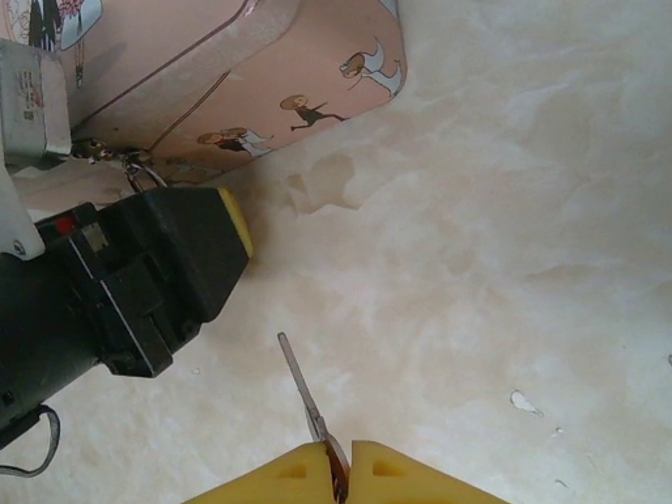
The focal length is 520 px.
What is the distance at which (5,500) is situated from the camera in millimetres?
412

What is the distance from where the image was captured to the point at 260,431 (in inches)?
9.93

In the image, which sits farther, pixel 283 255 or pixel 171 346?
pixel 283 255

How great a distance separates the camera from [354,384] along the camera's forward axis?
0.730 ft

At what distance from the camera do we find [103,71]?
0.205 meters

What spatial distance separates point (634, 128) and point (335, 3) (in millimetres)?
108

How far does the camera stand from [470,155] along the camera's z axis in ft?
0.660

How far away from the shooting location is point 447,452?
0.194m

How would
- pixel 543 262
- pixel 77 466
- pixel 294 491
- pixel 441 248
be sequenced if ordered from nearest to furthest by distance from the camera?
pixel 294 491, pixel 543 262, pixel 441 248, pixel 77 466

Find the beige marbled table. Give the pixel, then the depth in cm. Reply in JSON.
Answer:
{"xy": [540, 194], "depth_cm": 18.4}

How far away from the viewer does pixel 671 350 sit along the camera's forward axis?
0.156 metres

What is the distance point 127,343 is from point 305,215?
10.2 centimetres

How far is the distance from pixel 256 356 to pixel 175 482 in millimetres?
99

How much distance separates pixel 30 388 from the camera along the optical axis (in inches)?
6.74

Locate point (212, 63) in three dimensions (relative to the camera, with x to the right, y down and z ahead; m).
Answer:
(-0.042, -0.064, 0.176)

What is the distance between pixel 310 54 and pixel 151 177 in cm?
10.8

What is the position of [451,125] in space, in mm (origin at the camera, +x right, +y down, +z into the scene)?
(46, -50, 207)
